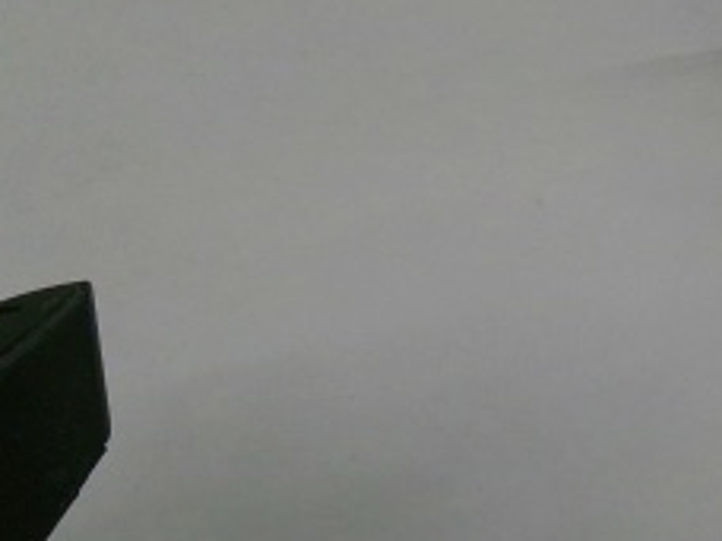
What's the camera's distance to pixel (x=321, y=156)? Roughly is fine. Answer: 23 cm.
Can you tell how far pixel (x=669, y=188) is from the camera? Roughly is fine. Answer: 23 cm.
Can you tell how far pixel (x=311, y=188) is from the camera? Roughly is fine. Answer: 22 cm.
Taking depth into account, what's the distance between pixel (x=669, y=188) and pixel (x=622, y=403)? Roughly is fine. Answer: 9 cm.
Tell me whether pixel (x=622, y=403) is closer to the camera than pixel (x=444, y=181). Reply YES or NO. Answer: YES.
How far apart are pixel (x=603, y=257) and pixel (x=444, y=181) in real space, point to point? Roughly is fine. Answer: 6 cm.
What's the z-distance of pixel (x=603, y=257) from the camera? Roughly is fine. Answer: 21 cm.
